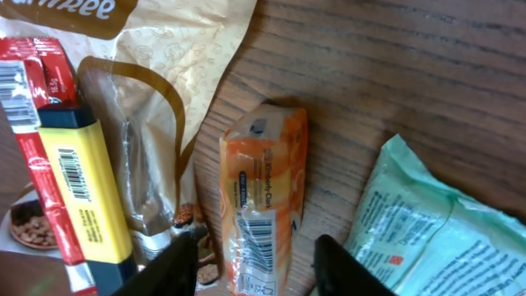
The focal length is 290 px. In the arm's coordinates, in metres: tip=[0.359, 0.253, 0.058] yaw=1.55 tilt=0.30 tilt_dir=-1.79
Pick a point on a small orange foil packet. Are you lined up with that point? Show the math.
Small orange foil packet: pixel (263, 188)
Spot straight below the gripper: (267, 226)
Offset right in the picture: about -0.002 m
Offset up in the picture: about 0.015 m
Picture right, in the arm's axes = (cos(yaw), sin(yaw)) = (cos(1.55), sin(1.55)) = (0.021, 1.000)
Picture up, in the arm's axes = (-sin(yaw), cos(yaw)) = (-1.000, 0.021)
Move = offset right * picture right + offset up * picture up = -0.002 * (0.021, 1.000) + 0.015 * (-1.000, 0.021) = (-0.015, -0.002) m
Goal = tip + move = (0.359, 0.253) + (-0.015, -0.002) = (0.344, 0.251) m
Distance to move = sqrt((-0.015)^2 + (-0.002)^2) = 0.015 m
Lined up (within 0.02 m)? 0.015 < 0.02, so yes
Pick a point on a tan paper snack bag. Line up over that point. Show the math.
Tan paper snack bag: pixel (182, 64)
Spot straight below the gripper: (267, 226)
Offset right in the picture: about -0.048 m
Offset up in the picture: about 0.053 m
Picture right, in the arm's axes = (cos(yaw), sin(yaw)) = (cos(1.55), sin(1.55)) = (0.021, 1.000)
Picture up, in the arm's axes = (-sin(yaw), cos(yaw)) = (-1.000, 0.021)
Move = offset right * picture right + offset up * picture up = -0.048 * (0.021, 1.000) + 0.053 * (-1.000, 0.021) = (-0.054, -0.047) m
Goal = tip + move = (0.359, 0.253) + (-0.054, -0.047) = (0.305, 0.206) m
Distance to move = sqrt((-0.054)^2 + (-0.047)^2) = 0.072 m
Lined up before moving (within 0.02 m)? 0.072 >= 0.02, so no
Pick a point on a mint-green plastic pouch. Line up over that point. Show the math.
Mint-green plastic pouch: pixel (429, 223)
Spot straight below the gripper: (267, 226)
Offset right in the picture: about 0.059 m
Offset up in the picture: about -0.003 m
Picture right, in the arm's axes = (cos(yaw), sin(yaw)) = (cos(1.55), sin(1.55)) = (0.021, 1.000)
Picture up, in the arm's axes = (-sin(yaw), cos(yaw)) = (-1.000, 0.021)
Move = offset right * picture right + offset up * picture up = 0.059 * (0.021, 1.000) + (-0.003) * (-1.000, 0.021) = (0.004, 0.059) m
Goal = tip + move = (0.359, 0.253) + (0.004, 0.059) = (0.363, 0.312) m
Distance to move = sqrt(0.004^2 + 0.059^2) = 0.059 m
Lined up before moving (within 0.02 m)? 0.059 >= 0.02, so no
